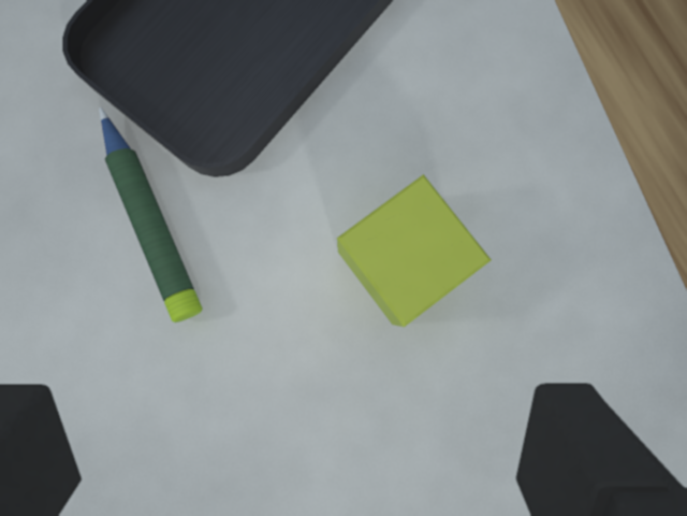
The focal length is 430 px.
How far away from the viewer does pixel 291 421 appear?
20.8 centimetres

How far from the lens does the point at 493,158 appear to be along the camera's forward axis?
0.739 feet

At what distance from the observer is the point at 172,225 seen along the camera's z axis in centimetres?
22.0

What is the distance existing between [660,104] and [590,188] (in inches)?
2.46

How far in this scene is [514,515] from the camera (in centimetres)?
20.3

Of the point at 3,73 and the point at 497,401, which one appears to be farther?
the point at 3,73

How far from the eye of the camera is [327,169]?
0.224 meters

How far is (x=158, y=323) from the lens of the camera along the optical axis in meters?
0.214

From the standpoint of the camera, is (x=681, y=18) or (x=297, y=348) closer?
(x=297, y=348)

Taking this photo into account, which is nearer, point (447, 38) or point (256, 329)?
point (256, 329)

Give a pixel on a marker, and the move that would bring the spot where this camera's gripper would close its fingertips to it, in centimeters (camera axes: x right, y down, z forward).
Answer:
(149,225), offset (-8.3, -4.9, 12.3)

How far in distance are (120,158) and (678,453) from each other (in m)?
0.304

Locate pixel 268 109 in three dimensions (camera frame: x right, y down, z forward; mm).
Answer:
(-39, -78, 225)

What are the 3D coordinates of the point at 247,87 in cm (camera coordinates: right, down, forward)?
(-5.1, -8.9, 22.7)

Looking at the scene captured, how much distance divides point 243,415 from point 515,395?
0.436 ft

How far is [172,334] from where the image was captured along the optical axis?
0.699 feet

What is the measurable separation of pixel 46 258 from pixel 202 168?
3.64 inches

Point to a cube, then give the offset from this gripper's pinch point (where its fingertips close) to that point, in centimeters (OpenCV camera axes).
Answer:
[411,252], offset (3.7, -3.6, 9.1)

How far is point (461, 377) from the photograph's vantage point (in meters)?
0.211
